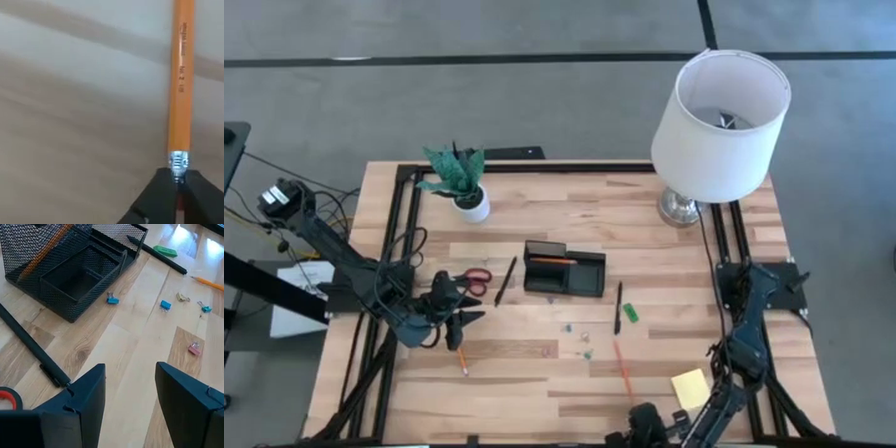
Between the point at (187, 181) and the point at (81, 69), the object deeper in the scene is the point at (81, 69).
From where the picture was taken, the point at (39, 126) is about 11.6 cm away.
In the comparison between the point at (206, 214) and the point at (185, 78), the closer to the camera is the point at (206, 214).
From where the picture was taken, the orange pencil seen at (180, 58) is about 11.6 cm away.
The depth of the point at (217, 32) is 11.8 cm.
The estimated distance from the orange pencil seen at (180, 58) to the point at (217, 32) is 1.8 cm.
